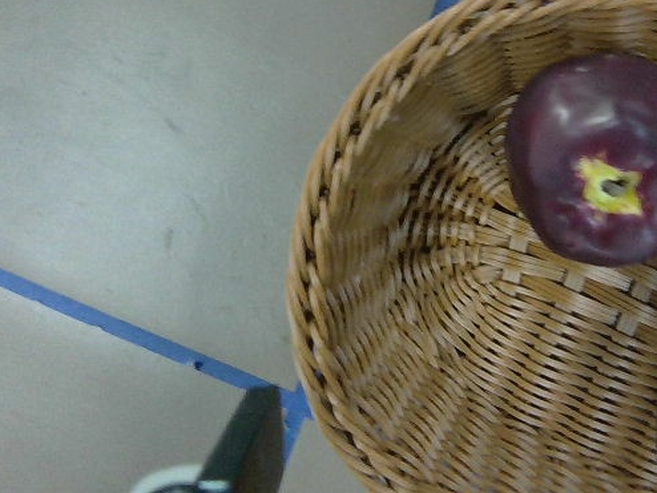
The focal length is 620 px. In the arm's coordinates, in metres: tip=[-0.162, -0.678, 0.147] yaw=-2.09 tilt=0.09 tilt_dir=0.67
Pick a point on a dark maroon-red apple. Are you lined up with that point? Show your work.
Dark maroon-red apple: pixel (608, 137)
Going straight down, the gripper lands at: (470, 274)
Error right in the image ≈ 0.048 m
Error up in the image ≈ 0.065 m
Image right, in the arm's axes = (cos(yaw), sin(yaw)) = (cos(-2.09), sin(-2.09)) = (-0.496, -0.868)
Image up, in the arm's axes = (-sin(yaw), cos(yaw)) = (0.868, -0.496)
Move = error right * image right + error up * image up = 0.048 * (-0.496, -0.868) + 0.065 * (0.868, -0.496) = (0.033, -0.074) m
Target = tip + move = (-0.162, -0.678) + (0.033, -0.074) = (-0.129, -0.752) m
Distance to move = sqrt(0.033^2 + (-0.074)^2) = 0.081 m
Lined up (within 0.02 m)? 0.081 >= 0.02, so no
